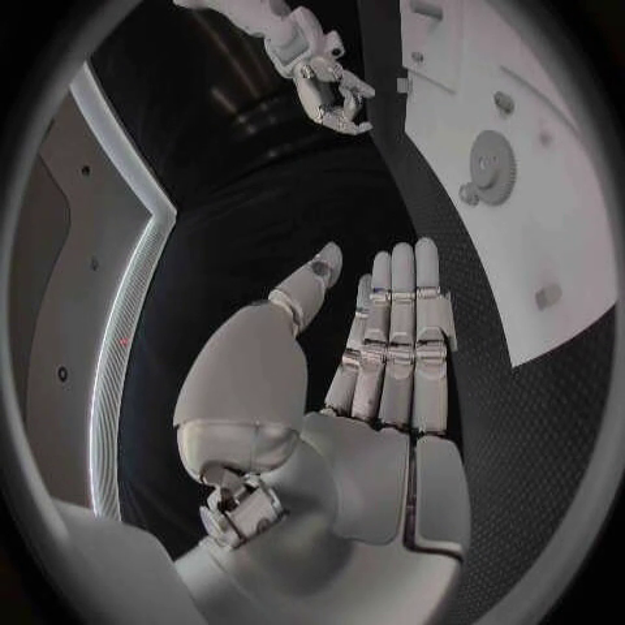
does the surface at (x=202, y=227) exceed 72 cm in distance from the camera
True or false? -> True
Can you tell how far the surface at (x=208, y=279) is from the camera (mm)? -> 844
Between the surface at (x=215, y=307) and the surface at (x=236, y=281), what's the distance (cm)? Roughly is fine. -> 15
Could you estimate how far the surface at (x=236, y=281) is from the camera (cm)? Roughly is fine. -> 78
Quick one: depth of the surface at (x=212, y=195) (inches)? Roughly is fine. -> 46
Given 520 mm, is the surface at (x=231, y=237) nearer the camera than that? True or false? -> False
